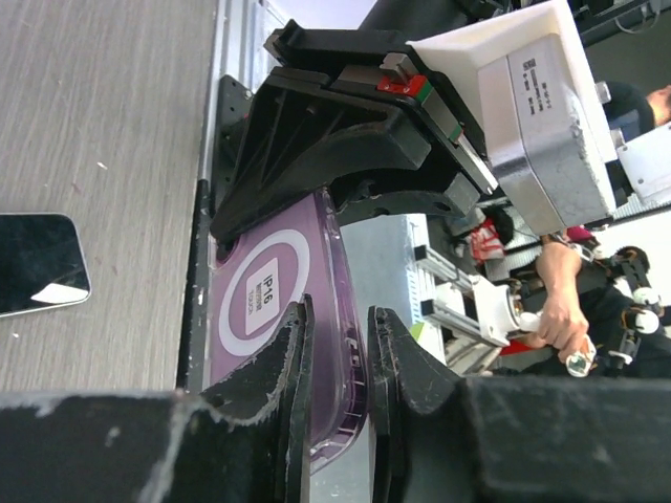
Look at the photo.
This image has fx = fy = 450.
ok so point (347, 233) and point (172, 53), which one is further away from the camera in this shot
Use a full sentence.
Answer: Checking point (347, 233) against point (172, 53), the farther from the camera turns out to be point (347, 233).
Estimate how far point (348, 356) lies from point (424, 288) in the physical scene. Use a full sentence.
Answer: Between point (424, 288) and point (348, 356), the distance is 30.5 inches.
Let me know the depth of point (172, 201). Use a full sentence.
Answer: The distance from the camera to point (172, 201) is 17.8 inches.
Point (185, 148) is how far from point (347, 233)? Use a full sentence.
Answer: Point (347, 233) and point (185, 148) are 11.7 inches apart.
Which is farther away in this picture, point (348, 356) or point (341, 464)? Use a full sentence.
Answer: Of point (348, 356) and point (341, 464), the one farther from the camera is point (341, 464).
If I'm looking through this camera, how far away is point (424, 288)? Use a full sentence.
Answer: As far as I can tell, point (424, 288) is 35.2 inches from the camera.
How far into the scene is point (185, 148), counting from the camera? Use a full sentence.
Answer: Point (185, 148) has a depth from the camera of 19.1 inches.
